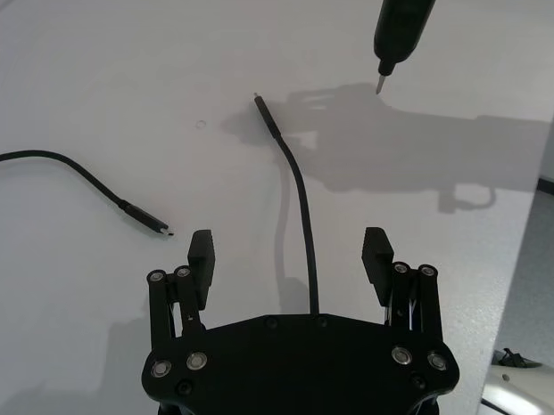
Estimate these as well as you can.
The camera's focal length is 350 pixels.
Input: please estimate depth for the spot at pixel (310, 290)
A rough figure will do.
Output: roughly 8 inches
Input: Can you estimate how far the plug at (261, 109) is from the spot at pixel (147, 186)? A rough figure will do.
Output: roughly 4 inches
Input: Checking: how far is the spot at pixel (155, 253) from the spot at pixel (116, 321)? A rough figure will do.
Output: roughly 2 inches
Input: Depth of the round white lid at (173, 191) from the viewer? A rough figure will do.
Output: not in this picture
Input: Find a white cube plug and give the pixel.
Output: not in the image
